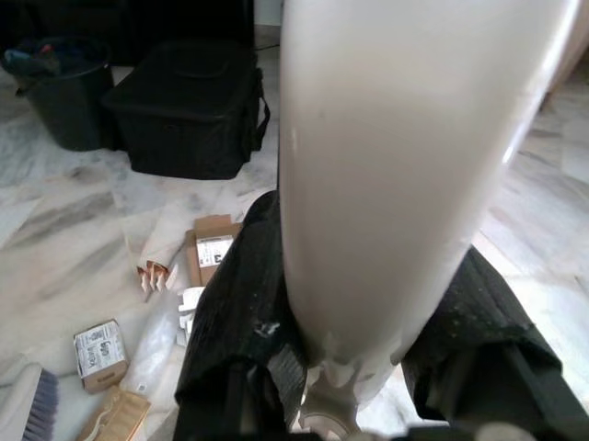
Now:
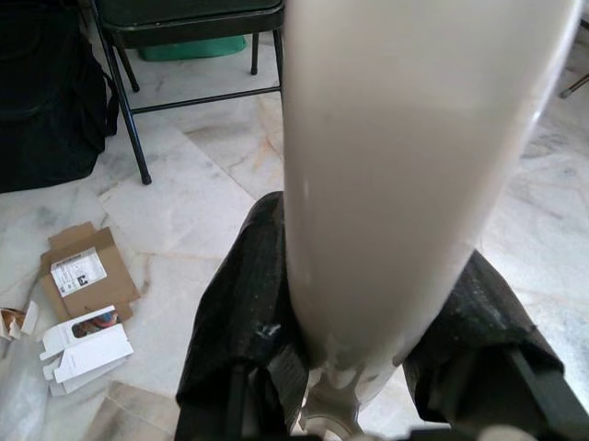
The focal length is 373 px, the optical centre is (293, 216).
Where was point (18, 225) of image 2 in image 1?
[174, 204]
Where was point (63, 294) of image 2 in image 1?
[201, 265]
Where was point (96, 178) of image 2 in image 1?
[238, 182]
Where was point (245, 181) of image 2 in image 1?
hidden
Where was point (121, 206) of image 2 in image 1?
hidden
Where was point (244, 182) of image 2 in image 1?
hidden
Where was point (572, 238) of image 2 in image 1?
out of view
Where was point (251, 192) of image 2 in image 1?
hidden
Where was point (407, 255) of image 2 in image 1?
moved
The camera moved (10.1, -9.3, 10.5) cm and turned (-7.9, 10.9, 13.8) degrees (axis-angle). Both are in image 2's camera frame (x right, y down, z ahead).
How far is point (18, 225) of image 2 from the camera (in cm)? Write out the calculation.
Match in image 1: (174, 204)
Lens distortion: small
Corrected for the turn = (174, 204) rotated by (7.9, -10.9, -13.8) degrees = (83, 190)
Disparity in x = 83 - 18 = 65 px
Pixels from centre = 83 - 293 = -210 px
Depth = (focal length * move right - pixels from centre * move ahead) / disparity = (373 * 10.1 - (-210) * 10.5) / 65 = (3767.3 - (-2205)) / 65 = 5972.3 / 65 = 91.9 cm
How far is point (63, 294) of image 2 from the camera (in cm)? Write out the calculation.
Match in image 1: (201, 265)
Lens distortion: small
Corrected for the turn = (201, 265) rotated by (7.9, -10.9, -13.8) degrees = (133, 246)
Disparity in x = 133 - 63 = 70 px
Pixels from centre = 133 - 293 = -160 px
Depth = (focal length * move right - pixels from centre * move ahead) / disparity = (373 * 10.1 - (-160) * 10.5) / 70 = (3767.3 - (-1680)) / 70 = 5447.3 / 70 = 77.8 cm
